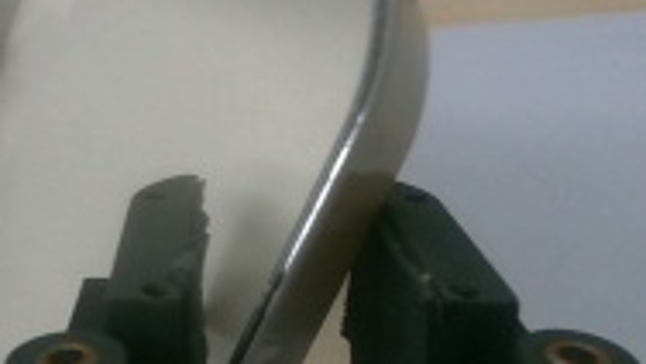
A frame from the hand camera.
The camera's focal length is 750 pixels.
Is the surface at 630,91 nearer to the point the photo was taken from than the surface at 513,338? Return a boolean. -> False
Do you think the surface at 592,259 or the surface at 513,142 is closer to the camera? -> surface at 592,259
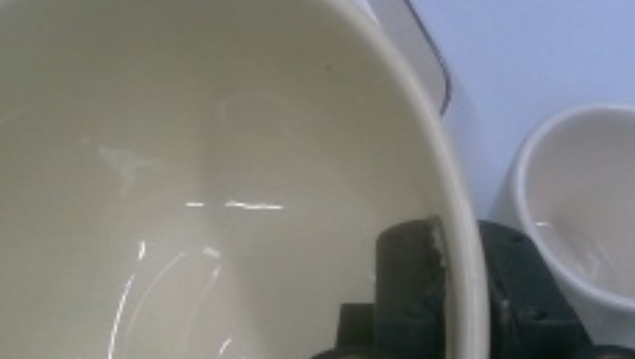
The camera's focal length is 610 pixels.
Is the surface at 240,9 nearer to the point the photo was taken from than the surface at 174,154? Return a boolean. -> True
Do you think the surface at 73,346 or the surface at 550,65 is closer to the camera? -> surface at 73,346
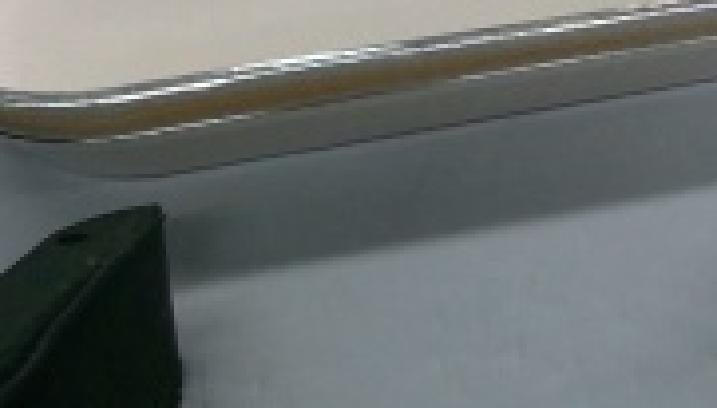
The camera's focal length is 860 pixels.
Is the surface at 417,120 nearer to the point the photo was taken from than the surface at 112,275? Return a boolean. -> False
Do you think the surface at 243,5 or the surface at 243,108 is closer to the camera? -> surface at 243,108
